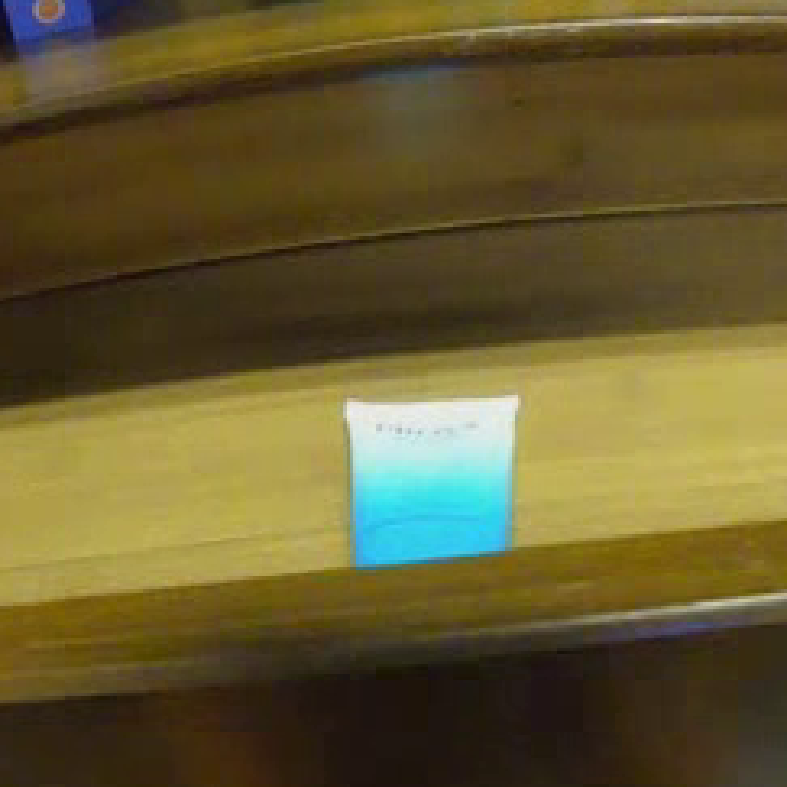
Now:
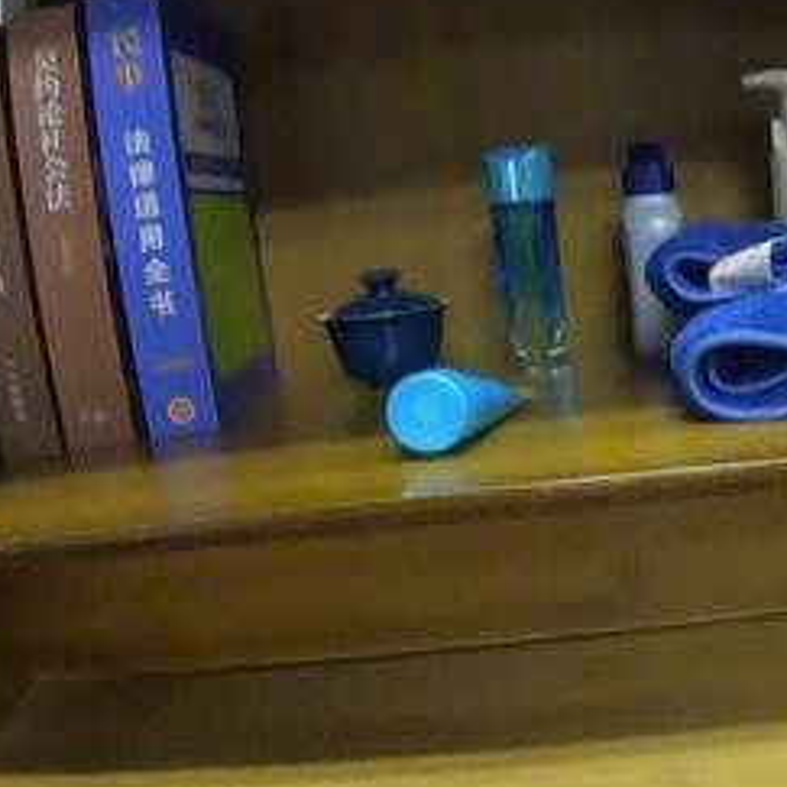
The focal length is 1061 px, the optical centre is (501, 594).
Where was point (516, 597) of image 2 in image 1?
[439, 190]
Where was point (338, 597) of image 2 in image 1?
[231, 198]
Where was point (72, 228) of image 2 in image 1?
out of view
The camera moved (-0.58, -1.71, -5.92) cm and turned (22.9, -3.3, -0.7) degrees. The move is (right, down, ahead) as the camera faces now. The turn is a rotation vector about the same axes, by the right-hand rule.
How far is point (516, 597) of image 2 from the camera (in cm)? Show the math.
In image 1: (439, 190)
Lens distortion: too large to triangulate
Depth ≈ 48.1 cm
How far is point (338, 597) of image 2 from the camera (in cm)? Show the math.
In image 1: (231, 198)
Lens distortion: too large to triangulate
Depth ≈ 48.0 cm
